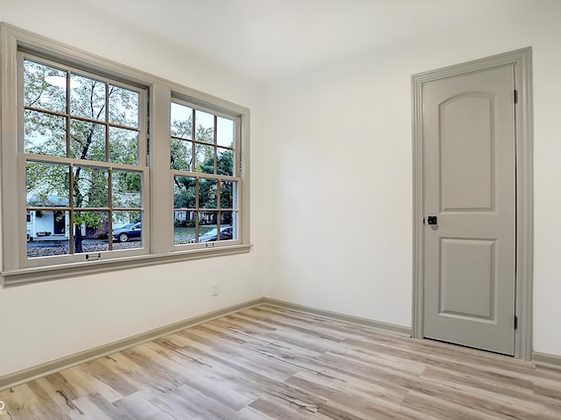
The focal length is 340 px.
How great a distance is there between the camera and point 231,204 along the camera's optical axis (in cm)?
369

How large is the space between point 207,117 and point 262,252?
1.62 meters

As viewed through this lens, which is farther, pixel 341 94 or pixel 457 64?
pixel 341 94

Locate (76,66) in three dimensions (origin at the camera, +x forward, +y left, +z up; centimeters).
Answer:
(249, 147, 104)

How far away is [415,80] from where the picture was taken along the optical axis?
9.29 ft

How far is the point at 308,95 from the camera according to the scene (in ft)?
11.6

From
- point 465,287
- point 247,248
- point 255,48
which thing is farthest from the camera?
point 247,248

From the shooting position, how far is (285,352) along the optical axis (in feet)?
8.39

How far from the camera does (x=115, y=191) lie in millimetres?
2702

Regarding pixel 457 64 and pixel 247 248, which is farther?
pixel 247 248

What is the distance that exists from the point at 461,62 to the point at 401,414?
254 cm

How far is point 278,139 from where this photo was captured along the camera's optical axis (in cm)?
379

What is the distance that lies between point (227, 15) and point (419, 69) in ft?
5.34

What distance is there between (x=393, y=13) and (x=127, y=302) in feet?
9.87

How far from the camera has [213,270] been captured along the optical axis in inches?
133

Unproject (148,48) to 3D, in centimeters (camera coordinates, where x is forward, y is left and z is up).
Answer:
(285, 109, 134)

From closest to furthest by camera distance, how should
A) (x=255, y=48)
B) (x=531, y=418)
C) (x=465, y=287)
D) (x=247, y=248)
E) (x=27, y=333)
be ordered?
(x=531, y=418) < (x=27, y=333) < (x=465, y=287) < (x=255, y=48) < (x=247, y=248)

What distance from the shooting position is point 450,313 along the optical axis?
2657mm

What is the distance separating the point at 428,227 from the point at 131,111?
2654mm

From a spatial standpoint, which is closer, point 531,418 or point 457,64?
point 531,418

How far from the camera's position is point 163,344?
274 cm

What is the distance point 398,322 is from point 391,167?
1.37 m

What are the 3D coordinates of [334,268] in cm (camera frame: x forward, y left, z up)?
(334, -55, -58)
